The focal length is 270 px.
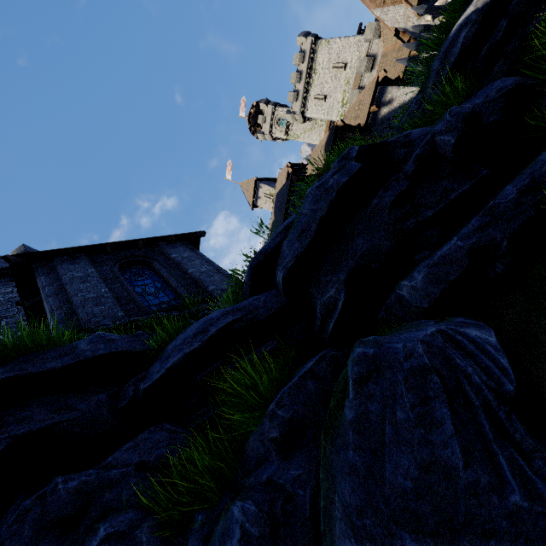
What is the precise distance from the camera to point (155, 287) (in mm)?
10359

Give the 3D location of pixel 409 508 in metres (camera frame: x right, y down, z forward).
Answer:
(0.87, 1.50, 1.73)

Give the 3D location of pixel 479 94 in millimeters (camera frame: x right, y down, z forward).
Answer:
(4292, -3708, 5664)

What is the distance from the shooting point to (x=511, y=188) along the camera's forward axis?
395 cm

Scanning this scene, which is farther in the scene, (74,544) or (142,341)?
(142,341)

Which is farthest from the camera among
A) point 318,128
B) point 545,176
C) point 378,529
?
point 318,128

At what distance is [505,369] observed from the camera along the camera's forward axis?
208 centimetres

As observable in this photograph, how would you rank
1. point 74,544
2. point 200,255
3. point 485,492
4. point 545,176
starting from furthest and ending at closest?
point 200,255 > point 545,176 > point 74,544 > point 485,492

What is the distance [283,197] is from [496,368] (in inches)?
608

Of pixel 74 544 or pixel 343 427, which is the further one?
pixel 74 544

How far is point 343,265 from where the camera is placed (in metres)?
4.48

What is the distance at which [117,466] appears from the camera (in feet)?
12.4

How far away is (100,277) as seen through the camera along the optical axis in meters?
9.73

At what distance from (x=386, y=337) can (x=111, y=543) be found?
3.58 m

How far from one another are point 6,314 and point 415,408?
20726 millimetres

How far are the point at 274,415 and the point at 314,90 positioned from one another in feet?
162

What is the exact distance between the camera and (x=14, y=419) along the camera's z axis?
3.91 m

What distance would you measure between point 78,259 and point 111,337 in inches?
267

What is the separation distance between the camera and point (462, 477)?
64.6 inches

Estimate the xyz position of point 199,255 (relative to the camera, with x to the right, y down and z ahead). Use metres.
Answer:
(-3.38, -0.80, 12.49)

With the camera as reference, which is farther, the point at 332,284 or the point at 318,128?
the point at 318,128

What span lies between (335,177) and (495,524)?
453 centimetres

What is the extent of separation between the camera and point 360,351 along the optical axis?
2488 millimetres
